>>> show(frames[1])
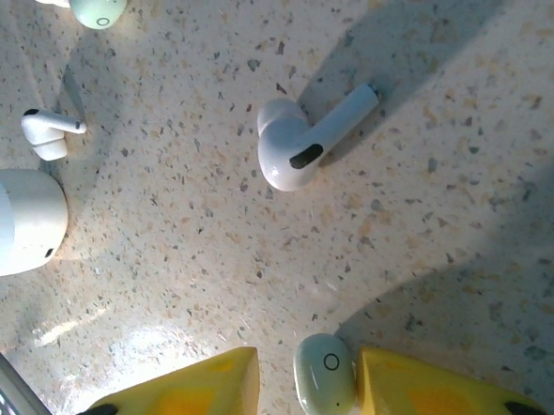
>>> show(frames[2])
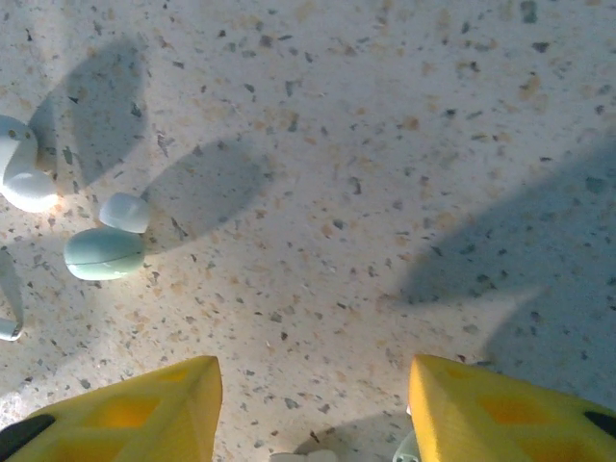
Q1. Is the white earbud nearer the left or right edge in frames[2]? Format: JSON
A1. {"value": "left"}

